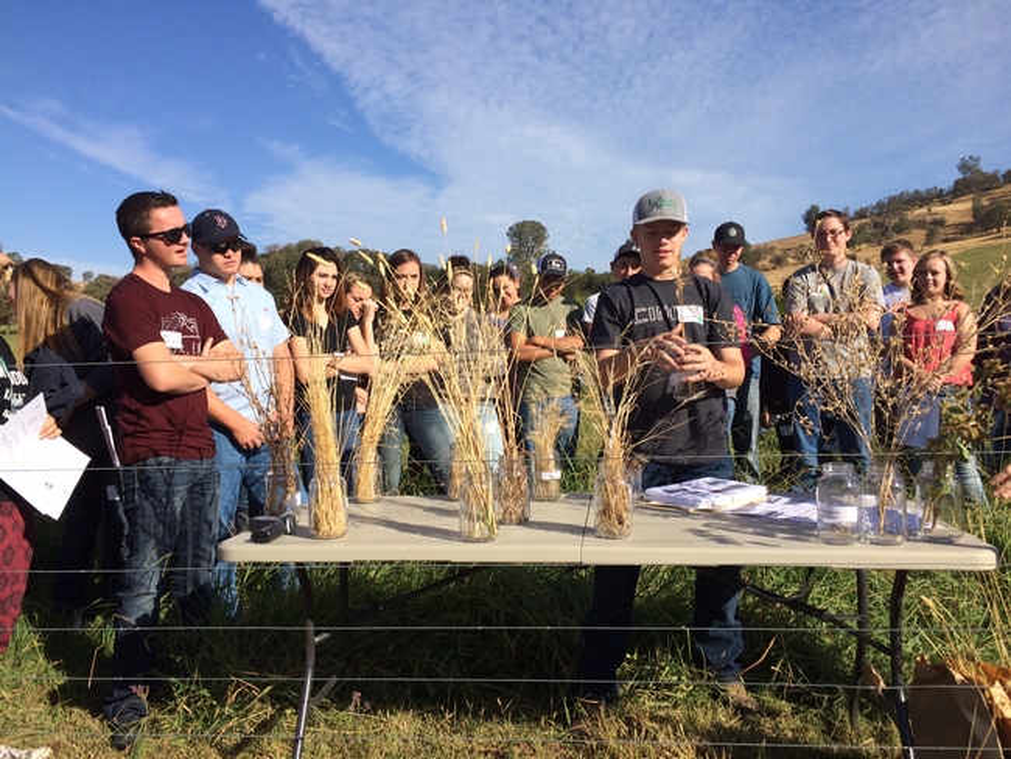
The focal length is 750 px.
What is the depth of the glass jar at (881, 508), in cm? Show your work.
Endpoints: (884, 463), (884, 544)
True size ~ 23.1 cm
Size in the image = 544 - 463 = 81 px
Distance from the camera = focal length * true size / size in the image = 750 * 23.1 / 81 = 213.9 cm
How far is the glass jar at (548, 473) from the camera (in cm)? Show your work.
Endpoints: (547, 451), (547, 501)
True size ~ 19.1 cm
Size in the image = 501 - 451 = 50 px
Distance from the camera = focal length * true size / size in the image = 750 * 19.1 / 50 = 286.5 cm
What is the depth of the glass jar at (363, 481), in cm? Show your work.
Endpoints: (358, 452), (358, 503)
True size ~ 19.6 cm
Size in the image = 503 - 452 = 51 px
Distance from the camera = focal length * true size / size in the image = 750 * 19.6 / 51 = 288.2 cm
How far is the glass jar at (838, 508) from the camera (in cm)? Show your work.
Endpoints: (838, 462), (839, 544)
True size ~ 23.4 cm
Size in the image = sqrt((839 - 838)**2 + (544 - 462)**2) = 82 px
Distance from the camera = focal length * true size / size in the image = 750 * 23.4 / 82 = 214.0 cm
